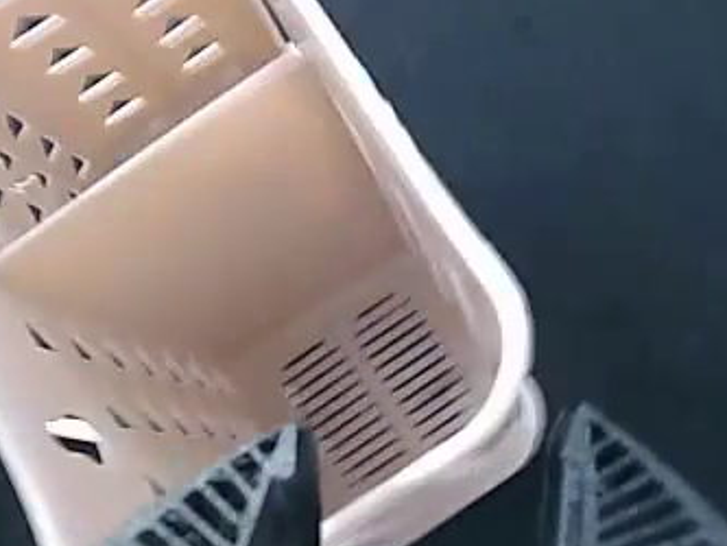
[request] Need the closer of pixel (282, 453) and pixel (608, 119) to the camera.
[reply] Pixel (282, 453).
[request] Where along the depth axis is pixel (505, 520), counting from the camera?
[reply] 29.0 centimetres.
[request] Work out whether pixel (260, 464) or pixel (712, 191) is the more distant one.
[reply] Pixel (712, 191).
